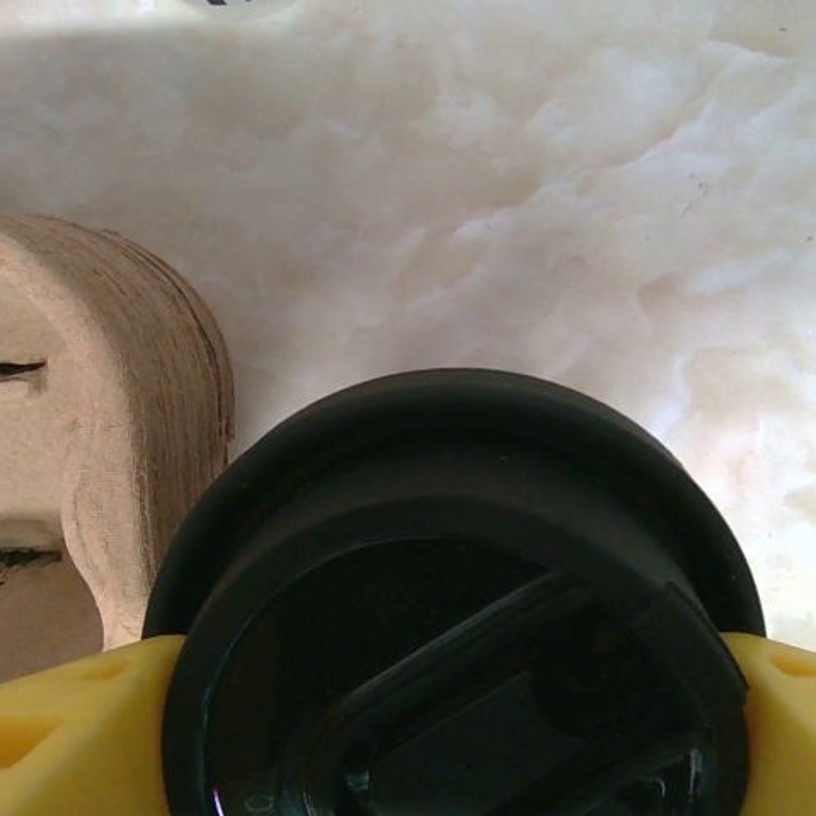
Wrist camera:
Turn the image a quarter turn counterclockwise. Which of the black lid or the brown cup carrier would then be further left? The brown cup carrier.
Sweeping the gripper from the image's left edge toward its right edge, which object does it meet first, the black lid or the brown cup carrier? The brown cup carrier.
If the camera pans steadily, which direction, right or left, makes the brown cup carrier drop out of view soonest? Right.
